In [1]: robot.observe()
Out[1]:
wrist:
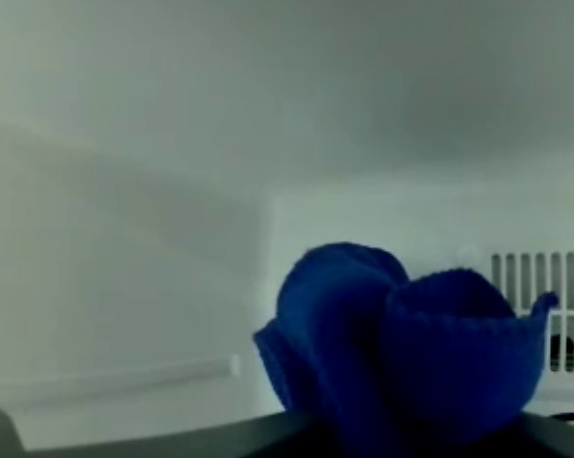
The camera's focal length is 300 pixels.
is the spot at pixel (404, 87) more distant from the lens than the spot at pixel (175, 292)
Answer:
no
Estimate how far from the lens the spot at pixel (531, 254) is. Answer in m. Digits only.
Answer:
0.08
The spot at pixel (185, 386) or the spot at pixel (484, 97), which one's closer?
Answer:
spot at pixel (484, 97)
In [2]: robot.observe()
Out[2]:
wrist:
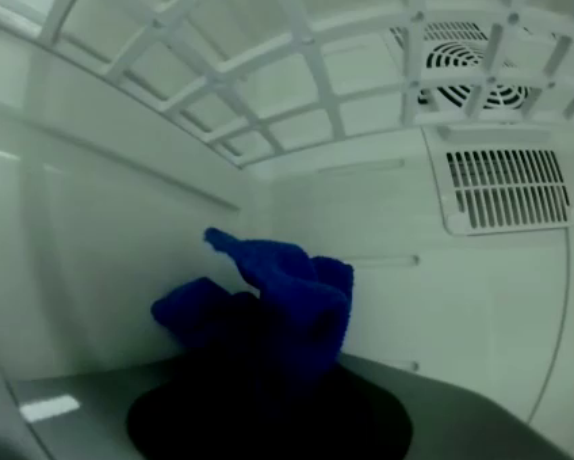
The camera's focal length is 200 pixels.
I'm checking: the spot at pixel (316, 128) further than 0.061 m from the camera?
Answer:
yes
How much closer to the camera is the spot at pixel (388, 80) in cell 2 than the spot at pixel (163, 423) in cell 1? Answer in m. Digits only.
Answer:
0.07
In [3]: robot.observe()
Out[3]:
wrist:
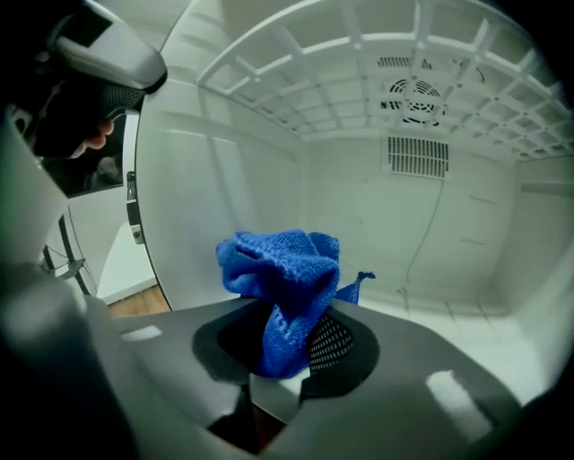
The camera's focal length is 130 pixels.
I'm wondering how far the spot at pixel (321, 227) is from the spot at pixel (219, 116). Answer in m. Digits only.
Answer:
0.20
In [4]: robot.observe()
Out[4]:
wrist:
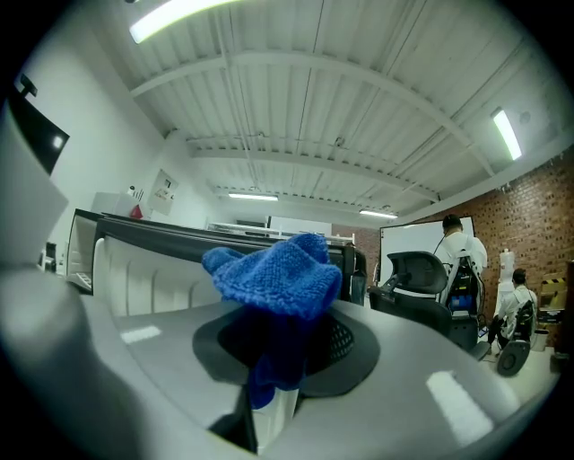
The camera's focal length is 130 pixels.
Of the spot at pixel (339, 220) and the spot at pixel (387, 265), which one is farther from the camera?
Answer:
spot at pixel (339, 220)
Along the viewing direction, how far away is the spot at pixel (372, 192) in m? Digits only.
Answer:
2.82
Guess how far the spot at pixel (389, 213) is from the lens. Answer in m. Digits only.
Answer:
3.24
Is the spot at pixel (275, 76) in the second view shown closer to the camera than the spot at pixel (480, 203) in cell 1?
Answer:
no
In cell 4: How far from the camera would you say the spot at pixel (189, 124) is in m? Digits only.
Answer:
1.54
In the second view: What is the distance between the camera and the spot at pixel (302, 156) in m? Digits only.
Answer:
0.14
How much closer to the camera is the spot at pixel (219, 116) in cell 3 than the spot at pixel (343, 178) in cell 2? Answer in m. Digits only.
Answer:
0.04
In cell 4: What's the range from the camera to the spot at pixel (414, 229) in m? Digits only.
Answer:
1.30
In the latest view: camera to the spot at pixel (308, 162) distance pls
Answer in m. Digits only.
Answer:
2.16
